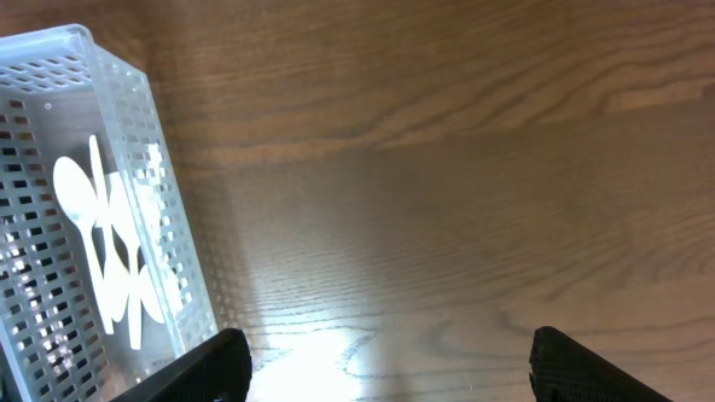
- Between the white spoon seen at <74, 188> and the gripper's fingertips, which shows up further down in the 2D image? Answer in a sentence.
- The gripper's fingertips are further down in the 2D image.
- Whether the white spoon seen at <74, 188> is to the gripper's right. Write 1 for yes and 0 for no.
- 0
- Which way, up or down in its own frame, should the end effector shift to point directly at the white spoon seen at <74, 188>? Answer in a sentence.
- In the gripper's frame, the vertical direction toward the white spoon seen at <74, 188> is down.
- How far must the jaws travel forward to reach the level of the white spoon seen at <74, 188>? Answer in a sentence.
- Depth-wise, along the approach, the white spoon seen at <74, 188> lies in front of the fingers by 9.7 inches.
